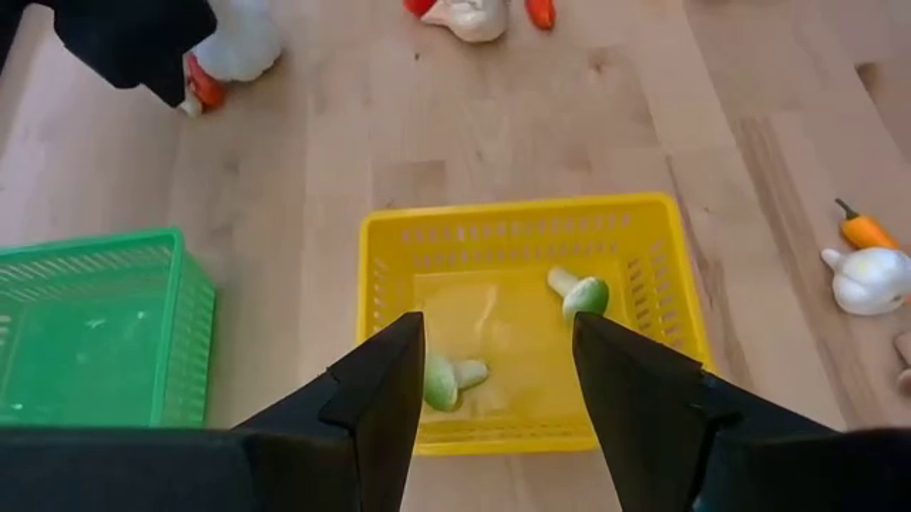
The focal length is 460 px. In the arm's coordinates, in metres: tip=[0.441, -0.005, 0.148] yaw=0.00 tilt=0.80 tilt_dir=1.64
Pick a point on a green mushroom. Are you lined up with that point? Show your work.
Green mushroom: pixel (450, 377)
Spot straight below the gripper: (499, 416)
Gap right in the picture: about -0.023 m
Gap up in the picture: about 0.016 m
Picture right, in the arm's axes = (cos(yaw), sin(yaw)) = (cos(0.00), sin(0.00)) = (1.000, 0.000)
Picture up, in the arm's axes = (-sin(yaw), cos(yaw)) = (0.000, 1.000)
Move = gap right * picture right + gap up * picture up = -0.023 * (1.000, 0.000) + 0.016 * (0.000, 1.000) = (-0.023, 0.016) m
Goal = tip + move = (0.441, -0.005) + (-0.023, 0.016) = (0.418, 0.011) m
Length of the move = sqrt((-0.023)^2 + 0.016^2) = 0.028 m
Lined up (within 0.02 m)? 0.028 >= 0.02, so no
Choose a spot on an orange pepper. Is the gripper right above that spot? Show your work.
Orange pepper: pixel (864, 233)
Spot straight below the gripper: (499, 416)
Gap right in the picture: about 0.205 m
Gap up in the picture: about 0.093 m
Picture right, in the arm's axes = (cos(yaw), sin(yaw)) = (cos(0.00), sin(0.00)) = (1.000, 0.000)
Picture up, in the arm's axes = (-sin(yaw), cos(yaw)) = (0.000, 1.000)
Move = gap right * picture right + gap up * picture up = 0.205 * (1.000, 0.000) + 0.093 * (0.000, 1.000) = (0.205, 0.093) m
Goal = tip + move = (0.441, -0.005) + (0.205, 0.093) = (0.646, 0.088) m
Length of the move = sqrt(0.205^2 + 0.093^2) = 0.225 m
Lined up (within 0.02 m)? 0.225 >= 0.02, so no
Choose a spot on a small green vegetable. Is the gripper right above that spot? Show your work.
Small green vegetable: pixel (584, 292)
Spot straight below the gripper: (499, 416)
Gap right in the picture: about 0.045 m
Gap up in the picture: about 0.057 m
Picture right, in the arm's axes = (cos(yaw), sin(yaw)) = (cos(0.00), sin(0.00)) = (1.000, 0.000)
Picture up, in the arm's axes = (-sin(yaw), cos(yaw)) = (0.000, 1.000)
Move = gap right * picture right + gap up * picture up = 0.045 * (1.000, 0.000) + 0.057 * (0.000, 1.000) = (0.045, 0.057) m
Goal = tip + move = (0.441, -0.005) + (0.045, 0.057) = (0.486, 0.052) m
Length of the move = sqrt(0.045^2 + 0.057^2) = 0.073 m
Lined up (within 0.02 m)? 0.073 >= 0.02, so no
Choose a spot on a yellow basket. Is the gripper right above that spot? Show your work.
Yellow basket: pixel (457, 262)
Spot straight below the gripper: (499, 416)
Gap right in the picture: about -0.021 m
Gap up in the picture: about 0.084 m
Picture right, in the arm's axes = (cos(yaw), sin(yaw)) = (cos(0.00), sin(0.00)) = (1.000, 0.000)
Picture up, in the arm's axes = (-sin(yaw), cos(yaw)) = (0.000, 1.000)
Move = gap right * picture right + gap up * picture up = -0.021 * (1.000, 0.000) + 0.084 * (0.000, 1.000) = (-0.021, 0.084) m
Goal = tip + move = (0.441, -0.005) + (-0.021, 0.084) = (0.420, 0.079) m
Length of the move = sqrt((-0.021)^2 + 0.084^2) = 0.087 m
Lined up (within 0.02 m)? 0.087 >= 0.02, so no
